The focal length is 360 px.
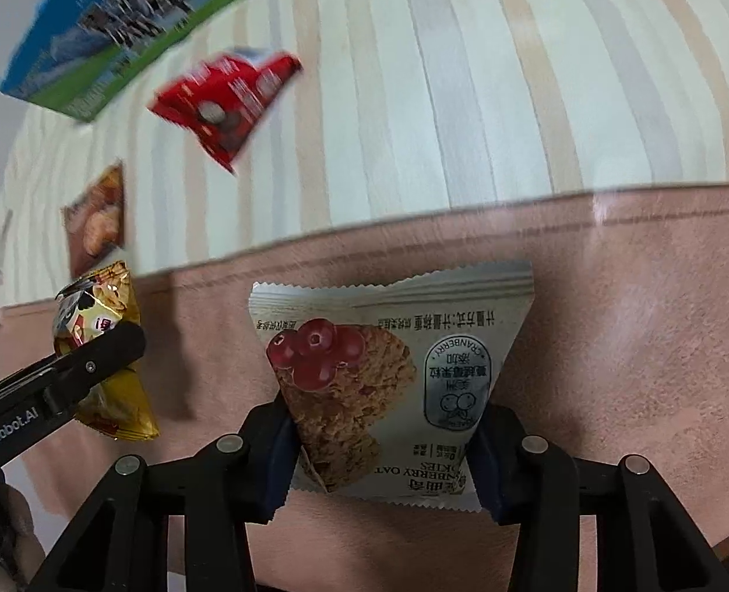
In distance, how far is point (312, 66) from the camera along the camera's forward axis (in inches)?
6.07

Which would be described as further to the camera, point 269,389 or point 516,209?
point 269,389

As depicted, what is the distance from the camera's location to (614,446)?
10.8cm

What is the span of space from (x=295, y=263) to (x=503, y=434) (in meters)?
0.11

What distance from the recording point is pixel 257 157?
168 mm

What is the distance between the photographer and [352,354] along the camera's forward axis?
0.281ft

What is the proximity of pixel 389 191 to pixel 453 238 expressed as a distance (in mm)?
33

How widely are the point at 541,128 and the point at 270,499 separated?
152 mm

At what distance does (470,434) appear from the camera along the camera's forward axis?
86 mm

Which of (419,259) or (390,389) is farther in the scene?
(419,259)

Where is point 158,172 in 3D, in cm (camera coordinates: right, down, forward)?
(-13.6, -8.0, 19.8)

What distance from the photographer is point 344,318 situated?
87 millimetres

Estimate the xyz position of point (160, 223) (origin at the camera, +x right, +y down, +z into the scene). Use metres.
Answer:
(-0.129, -0.045, 0.198)

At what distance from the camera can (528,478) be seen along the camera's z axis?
6.7 centimetres

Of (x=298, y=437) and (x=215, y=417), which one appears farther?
(x=215, y=417)

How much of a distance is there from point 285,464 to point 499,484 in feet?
0.17

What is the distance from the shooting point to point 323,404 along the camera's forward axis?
89 mm

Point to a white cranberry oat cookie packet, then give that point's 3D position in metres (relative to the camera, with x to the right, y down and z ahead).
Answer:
(383, 376), at (0.005, 0.019, 0.085)
